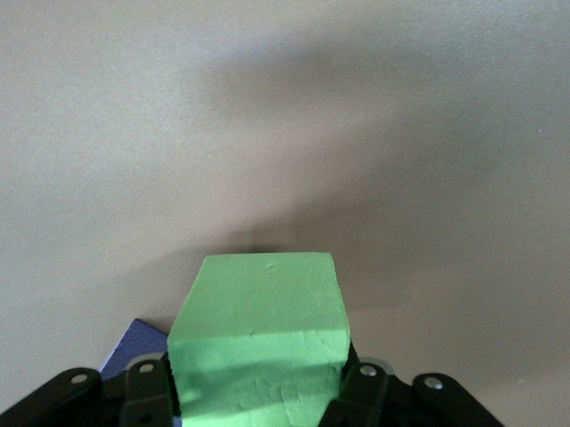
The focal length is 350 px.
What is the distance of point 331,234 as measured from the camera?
19.9 cm

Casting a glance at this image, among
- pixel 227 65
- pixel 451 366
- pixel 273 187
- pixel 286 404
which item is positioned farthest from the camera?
pixel 451 366

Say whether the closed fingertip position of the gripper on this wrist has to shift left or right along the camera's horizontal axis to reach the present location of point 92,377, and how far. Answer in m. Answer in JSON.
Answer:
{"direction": "left", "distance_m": 0.051}

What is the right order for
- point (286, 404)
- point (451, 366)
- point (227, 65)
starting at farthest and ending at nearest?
point (451, 366) > point (227, 65) > point (286, 404)

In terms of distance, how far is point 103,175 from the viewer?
184mm

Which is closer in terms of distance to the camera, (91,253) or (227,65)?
(227,65)

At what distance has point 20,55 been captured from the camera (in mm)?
164

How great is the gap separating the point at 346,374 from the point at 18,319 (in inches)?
8.29

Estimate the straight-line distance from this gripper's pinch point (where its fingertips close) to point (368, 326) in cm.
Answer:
8.5

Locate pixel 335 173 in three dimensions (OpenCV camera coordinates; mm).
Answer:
(26, -24, 187)

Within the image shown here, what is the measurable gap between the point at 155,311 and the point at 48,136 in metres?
0.115

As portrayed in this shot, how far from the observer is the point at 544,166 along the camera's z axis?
18.8 cm

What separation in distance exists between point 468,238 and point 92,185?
215 mm

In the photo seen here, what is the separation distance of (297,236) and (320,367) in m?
0.093

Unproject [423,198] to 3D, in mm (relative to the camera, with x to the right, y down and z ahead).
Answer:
(76, -10, 193)

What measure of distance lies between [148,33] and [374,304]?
0.635ft

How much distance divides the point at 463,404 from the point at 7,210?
23.2cm

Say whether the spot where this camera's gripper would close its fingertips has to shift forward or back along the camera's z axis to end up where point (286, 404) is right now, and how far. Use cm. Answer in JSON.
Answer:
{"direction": "back", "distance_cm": 4.5}

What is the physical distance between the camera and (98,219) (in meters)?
0.192

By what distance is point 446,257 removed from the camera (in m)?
0.206

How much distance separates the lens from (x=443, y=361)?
23.2 centimetres

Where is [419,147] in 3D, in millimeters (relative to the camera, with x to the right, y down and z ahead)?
(70, -37, 183)

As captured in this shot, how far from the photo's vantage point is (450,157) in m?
0.186

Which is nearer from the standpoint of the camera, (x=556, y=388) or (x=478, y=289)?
(x=478, y=289)

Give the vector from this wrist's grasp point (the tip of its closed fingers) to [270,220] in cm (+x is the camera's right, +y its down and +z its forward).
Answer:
(0.1, -6.1, 3.1)

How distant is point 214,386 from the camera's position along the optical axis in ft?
0.376

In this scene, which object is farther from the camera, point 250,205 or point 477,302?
point 477,302
